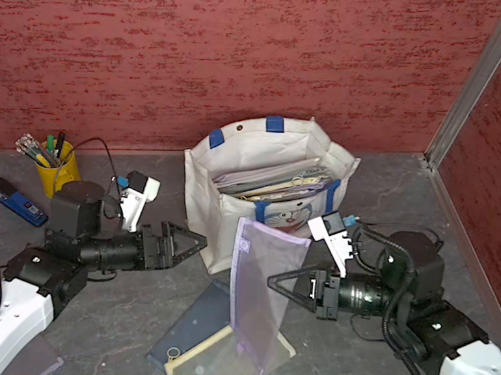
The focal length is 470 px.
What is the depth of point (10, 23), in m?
0.977
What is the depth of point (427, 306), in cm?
60.6
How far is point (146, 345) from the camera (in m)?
0.907
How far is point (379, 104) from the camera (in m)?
1.145
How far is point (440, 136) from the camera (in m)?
1.200
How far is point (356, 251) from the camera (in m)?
0.666
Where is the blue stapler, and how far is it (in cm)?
(6, 193), 109.1 cm
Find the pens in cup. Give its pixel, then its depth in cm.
(47, 154), 105.0 cm
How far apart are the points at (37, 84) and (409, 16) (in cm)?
82.4
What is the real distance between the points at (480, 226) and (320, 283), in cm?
65.6
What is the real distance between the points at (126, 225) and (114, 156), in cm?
56.7
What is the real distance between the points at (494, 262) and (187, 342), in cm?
70.7
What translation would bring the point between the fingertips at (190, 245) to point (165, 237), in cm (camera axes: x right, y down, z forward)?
-3.5, -2.1, -9.2
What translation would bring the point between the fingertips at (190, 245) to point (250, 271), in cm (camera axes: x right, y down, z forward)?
9.4, 4.0, 0.1
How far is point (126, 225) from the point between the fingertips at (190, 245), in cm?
11.1
